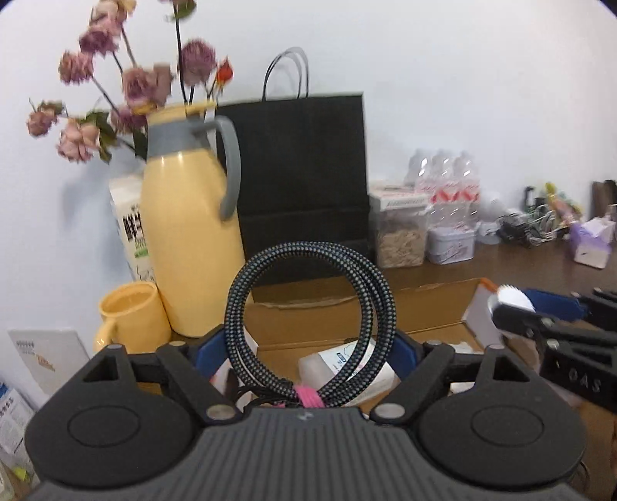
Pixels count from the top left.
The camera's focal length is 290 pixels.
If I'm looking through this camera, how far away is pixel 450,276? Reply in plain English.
Pixel 450,276 sits 0.494 m from the camera.

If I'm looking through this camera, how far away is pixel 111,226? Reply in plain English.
Pixel 111,226 sits 0.556 m from the camera.

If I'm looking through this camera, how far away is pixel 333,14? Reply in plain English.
Pixel 333,14 sits 0.451 m from the camera.

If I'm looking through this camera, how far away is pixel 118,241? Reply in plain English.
Pixel 118,241 sits 0.571 m from the camera.

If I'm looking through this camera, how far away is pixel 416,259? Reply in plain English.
Pixel 416,259 sits 0.541 m from the camera.

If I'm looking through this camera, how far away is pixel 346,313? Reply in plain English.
Pixel 346,313 sits 0.340 m from the camera.

